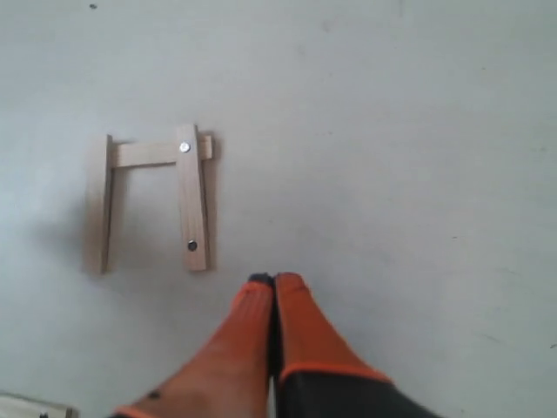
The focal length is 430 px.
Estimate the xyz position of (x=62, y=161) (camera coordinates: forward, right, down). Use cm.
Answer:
(35.8, -17.8, -2.4)

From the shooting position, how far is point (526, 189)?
0.884ft

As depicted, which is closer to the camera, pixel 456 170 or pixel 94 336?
pixel 456 170

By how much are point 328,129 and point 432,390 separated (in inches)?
7.10

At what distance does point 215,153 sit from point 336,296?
5.40 inches

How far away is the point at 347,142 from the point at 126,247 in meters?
0.18

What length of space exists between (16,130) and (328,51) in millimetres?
274

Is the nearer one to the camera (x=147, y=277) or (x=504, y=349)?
(x=504, y=349)

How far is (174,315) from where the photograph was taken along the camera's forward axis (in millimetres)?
310

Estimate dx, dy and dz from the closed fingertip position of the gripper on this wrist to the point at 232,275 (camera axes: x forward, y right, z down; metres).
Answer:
(0.185, -0.031, 0.028)

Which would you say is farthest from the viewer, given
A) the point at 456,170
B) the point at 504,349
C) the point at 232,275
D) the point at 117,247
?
the point at 117,247

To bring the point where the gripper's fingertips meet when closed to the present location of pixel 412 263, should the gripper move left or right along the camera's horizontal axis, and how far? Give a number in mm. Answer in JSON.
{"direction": "right", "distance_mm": 88}

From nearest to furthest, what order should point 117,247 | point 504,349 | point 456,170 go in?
point 504,349 < point 456,170 < point 117,247

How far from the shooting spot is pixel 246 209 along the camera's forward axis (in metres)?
0.31

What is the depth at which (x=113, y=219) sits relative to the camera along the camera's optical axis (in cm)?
33.6

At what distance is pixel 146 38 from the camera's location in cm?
36.1

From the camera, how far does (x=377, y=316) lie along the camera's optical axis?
0.28 metres

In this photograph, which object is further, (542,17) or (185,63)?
(185,63)

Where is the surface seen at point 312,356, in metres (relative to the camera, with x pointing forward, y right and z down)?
(0.077, 0.006, 0.030)

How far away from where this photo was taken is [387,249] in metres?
0.28

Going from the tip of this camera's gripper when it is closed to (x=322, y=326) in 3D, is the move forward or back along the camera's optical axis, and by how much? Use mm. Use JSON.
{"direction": "back", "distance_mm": 32}

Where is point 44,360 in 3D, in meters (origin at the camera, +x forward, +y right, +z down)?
(0.329, -0.176, 0.128)

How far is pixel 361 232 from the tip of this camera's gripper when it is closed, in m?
0.18

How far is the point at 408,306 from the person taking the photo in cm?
27.4

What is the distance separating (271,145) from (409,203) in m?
0.11

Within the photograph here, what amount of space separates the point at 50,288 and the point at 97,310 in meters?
0.04

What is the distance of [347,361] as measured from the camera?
75 mm
